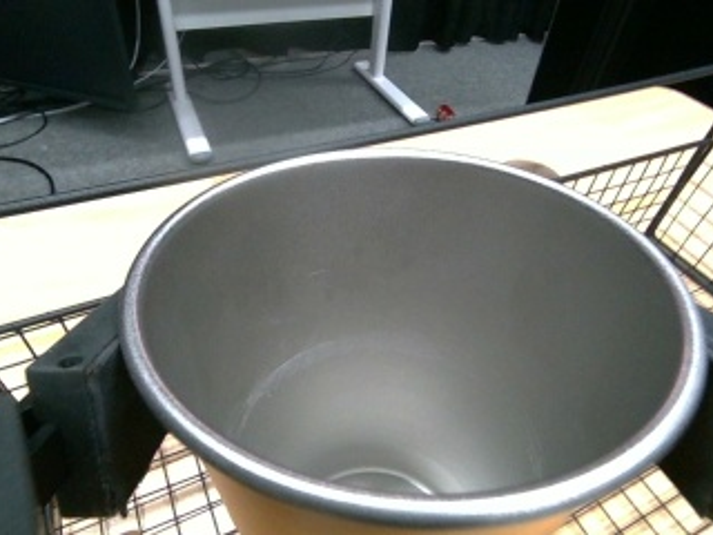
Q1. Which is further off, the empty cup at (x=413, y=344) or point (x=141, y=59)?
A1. Point (x=141, y=59)

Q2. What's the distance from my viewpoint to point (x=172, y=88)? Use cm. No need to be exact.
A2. Approx. 170 centimetres

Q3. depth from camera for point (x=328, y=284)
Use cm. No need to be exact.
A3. Approx. 12 centimetres

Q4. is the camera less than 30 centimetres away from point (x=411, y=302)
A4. Yes

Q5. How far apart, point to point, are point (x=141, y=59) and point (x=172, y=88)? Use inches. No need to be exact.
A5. Approx. 8 inches

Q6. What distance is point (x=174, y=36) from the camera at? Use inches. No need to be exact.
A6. Approx. 57 inches

